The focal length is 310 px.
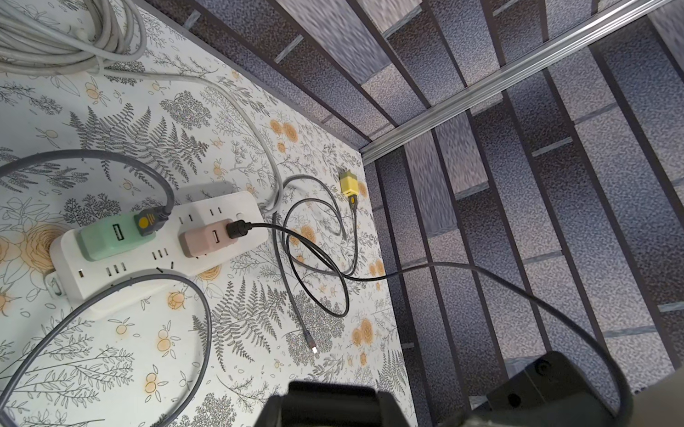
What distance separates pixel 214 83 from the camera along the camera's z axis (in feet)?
1.593

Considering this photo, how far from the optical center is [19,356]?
21.5cm

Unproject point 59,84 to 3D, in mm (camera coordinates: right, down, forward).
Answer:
(-284, -120, 302)

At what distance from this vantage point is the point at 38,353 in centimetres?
20.9

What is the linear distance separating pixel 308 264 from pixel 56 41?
15.76 inches

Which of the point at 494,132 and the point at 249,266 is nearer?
the point at 249,266

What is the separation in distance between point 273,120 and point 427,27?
338 mm

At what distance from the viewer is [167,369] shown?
0.295 m

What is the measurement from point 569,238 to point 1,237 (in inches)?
32.47

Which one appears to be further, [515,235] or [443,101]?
[443,101]

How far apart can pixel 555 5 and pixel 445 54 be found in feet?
0.665

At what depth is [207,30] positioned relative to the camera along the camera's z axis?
51.7 cm

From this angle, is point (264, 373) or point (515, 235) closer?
point (264, 373)

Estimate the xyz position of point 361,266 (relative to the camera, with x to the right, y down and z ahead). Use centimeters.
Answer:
(4.1, 11.1, 68.2)

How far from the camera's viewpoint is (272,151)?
1.808 ft

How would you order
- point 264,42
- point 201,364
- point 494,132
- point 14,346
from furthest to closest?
point 494,132
point 264,42
point 201,364
point 14,346

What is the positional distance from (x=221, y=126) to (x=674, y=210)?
767 mm

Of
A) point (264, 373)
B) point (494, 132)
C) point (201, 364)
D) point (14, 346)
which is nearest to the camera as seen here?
point (14, 346)

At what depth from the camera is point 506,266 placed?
0.688 meters

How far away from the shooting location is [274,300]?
44.2 cm

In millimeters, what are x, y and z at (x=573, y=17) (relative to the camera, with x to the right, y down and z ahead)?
(459, -365, 668)

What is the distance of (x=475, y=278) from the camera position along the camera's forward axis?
71.8 centimetres

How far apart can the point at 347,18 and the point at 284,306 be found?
47.2 cm
